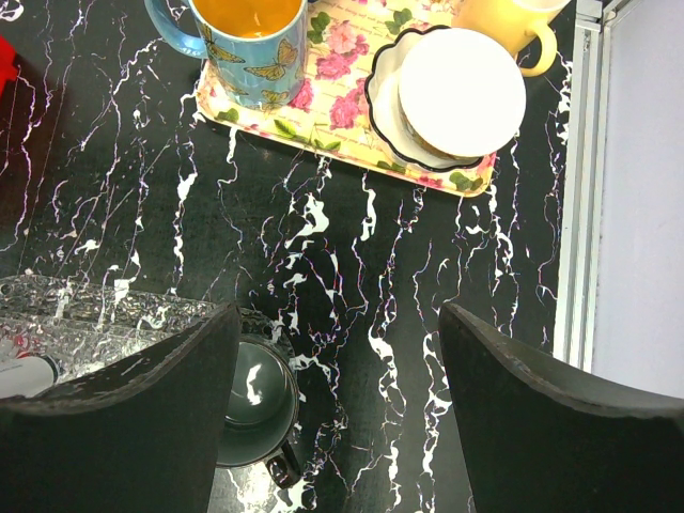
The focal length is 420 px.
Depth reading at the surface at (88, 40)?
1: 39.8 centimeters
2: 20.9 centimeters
1
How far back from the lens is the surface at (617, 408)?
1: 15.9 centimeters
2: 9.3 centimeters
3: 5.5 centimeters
3
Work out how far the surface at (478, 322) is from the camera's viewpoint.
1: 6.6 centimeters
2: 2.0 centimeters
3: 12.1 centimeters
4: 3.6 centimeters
3
